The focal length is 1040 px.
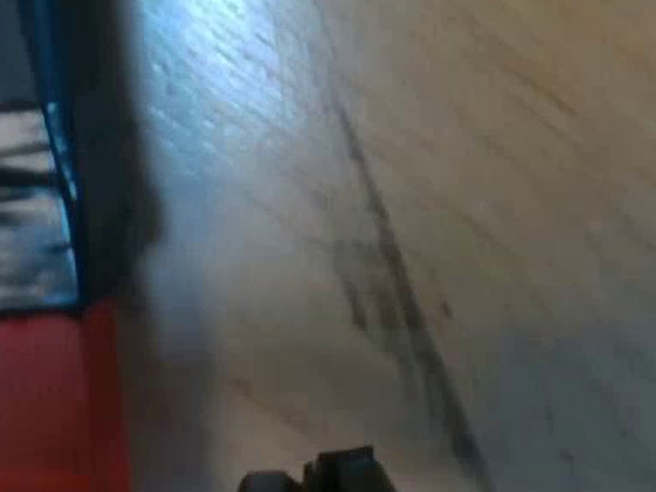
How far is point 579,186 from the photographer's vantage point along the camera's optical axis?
0.505ft

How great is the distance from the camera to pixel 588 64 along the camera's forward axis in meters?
0.150

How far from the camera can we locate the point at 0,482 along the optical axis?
5.64 inches

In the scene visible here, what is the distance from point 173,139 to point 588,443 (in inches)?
3.12

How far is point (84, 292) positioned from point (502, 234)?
0.062m

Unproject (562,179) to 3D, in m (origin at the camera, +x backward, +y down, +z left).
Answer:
(-0.154, -0.010, -0.034)

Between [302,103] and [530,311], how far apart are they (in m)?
0.046

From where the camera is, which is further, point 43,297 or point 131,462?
point 131,462

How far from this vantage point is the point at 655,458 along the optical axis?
164 millimetres

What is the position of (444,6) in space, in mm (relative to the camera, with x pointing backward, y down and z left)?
(-149, -33, -16)

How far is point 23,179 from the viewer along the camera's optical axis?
5.22 inches

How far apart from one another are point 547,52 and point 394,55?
0.069ft

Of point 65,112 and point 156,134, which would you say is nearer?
point 65,112

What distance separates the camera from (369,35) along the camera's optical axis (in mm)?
150

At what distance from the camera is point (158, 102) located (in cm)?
15.4

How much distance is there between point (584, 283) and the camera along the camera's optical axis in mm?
158

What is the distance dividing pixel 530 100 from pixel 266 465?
0.071 meters

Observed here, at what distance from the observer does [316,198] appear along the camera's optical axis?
0.157 meters

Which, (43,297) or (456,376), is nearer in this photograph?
(43,297)

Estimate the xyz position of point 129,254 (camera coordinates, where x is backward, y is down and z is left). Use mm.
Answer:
(-161, 1, 31)

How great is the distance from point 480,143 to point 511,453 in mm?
50
